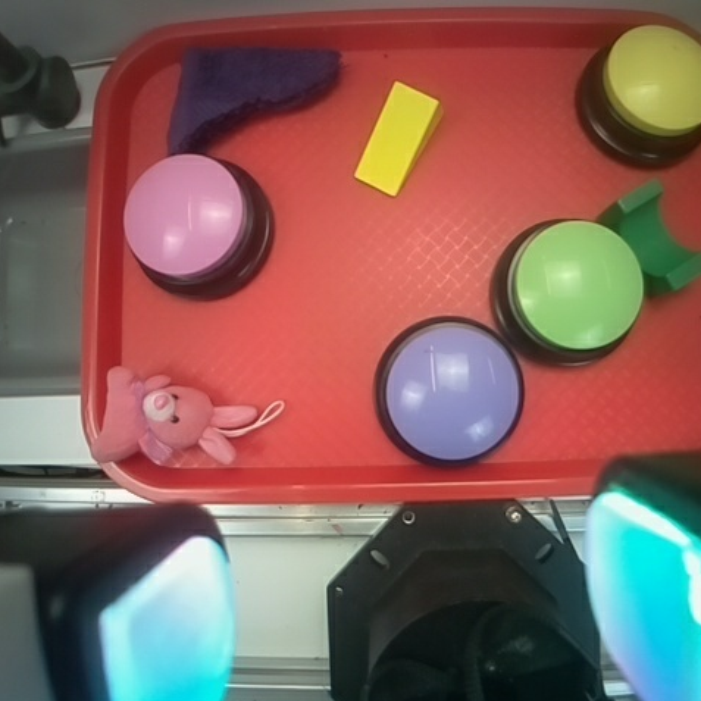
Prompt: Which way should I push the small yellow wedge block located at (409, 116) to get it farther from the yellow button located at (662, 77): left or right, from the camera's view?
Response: left

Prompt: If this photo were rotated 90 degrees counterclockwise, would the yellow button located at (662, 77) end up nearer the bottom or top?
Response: top

